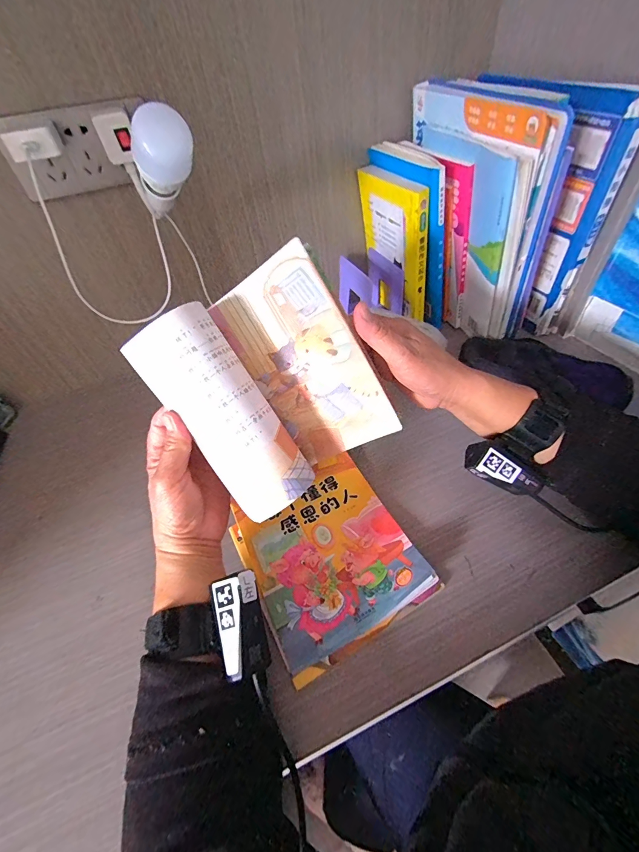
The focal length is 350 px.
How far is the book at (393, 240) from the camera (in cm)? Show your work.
Endpoints: (405, 180), (405, 315)
True size ≈ 21.7 cm
Size in pixels = 315 − 180 = 135 px
Depth = focal length × true size / size in pixels = 350 × 21.7 / 135 = 56.3 cm
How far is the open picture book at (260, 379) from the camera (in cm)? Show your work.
Endpoints: (177, 306), (301, 495)
True size ≈ 20.9 cm
Size in pixels = √((301 − 177)² + (495 − 306)²) = 226 px
Depth = focal length × true size / size in pixels = 350 × 20.9 / 226 = 32.4 cm
